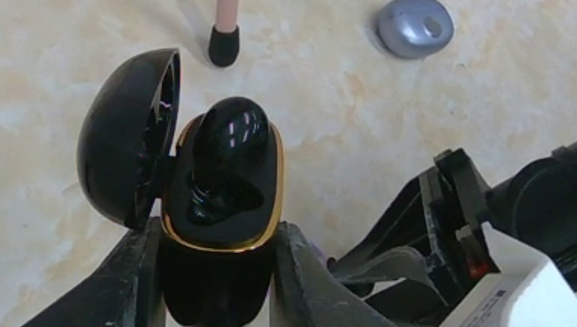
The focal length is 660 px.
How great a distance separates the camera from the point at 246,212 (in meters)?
0.121

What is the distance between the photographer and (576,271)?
28.5cm

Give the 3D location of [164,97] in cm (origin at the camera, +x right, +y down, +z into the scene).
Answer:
(-2.6, -1.4, 13.4)

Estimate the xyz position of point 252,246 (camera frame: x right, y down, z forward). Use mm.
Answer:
(-7, 15, 117)

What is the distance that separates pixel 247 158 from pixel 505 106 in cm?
46.8

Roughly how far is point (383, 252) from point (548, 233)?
9.2cm

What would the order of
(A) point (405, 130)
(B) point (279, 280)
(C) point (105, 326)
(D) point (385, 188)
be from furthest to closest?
(A) point (405, 130) > (D) point (385, 188) > (B) point (279, 280) > (C) point (105, 326)

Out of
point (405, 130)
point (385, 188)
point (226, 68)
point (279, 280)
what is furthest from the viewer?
point (405, 130)

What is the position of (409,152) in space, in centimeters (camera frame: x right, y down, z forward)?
(8.5, -0.8, 48.3)

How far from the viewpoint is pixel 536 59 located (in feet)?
1.984

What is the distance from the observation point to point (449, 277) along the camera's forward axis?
271 millimetres

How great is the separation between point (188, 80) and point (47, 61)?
8.9 cm

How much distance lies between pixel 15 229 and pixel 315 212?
185 mm

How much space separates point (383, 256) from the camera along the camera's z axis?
1.069ft

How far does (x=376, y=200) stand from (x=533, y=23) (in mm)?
285

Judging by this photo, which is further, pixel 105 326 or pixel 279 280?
pixel 279 280

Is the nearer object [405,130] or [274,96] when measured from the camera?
[274,96]

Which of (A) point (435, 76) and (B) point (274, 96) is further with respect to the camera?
(A) point (435, 76)

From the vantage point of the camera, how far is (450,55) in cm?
55.0

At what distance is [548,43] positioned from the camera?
62.4cm

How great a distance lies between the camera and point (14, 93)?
0.351 m

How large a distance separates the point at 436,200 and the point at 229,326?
0.682 feet

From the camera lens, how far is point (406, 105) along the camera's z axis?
0.500 m
